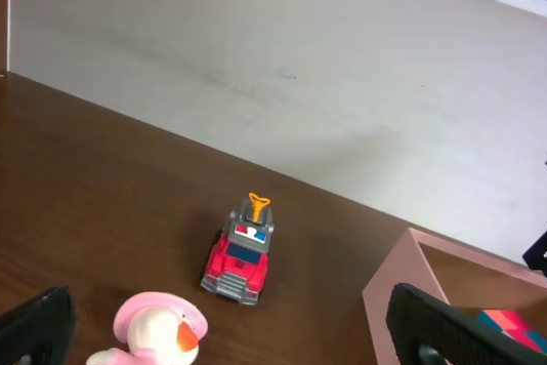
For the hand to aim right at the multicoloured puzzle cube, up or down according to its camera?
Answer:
Down
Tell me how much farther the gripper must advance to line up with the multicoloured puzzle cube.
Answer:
18.3 cm
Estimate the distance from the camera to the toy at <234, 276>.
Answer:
30.8 cm
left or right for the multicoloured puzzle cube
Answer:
Right
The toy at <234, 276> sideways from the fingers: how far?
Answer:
Right by 0.1 cm
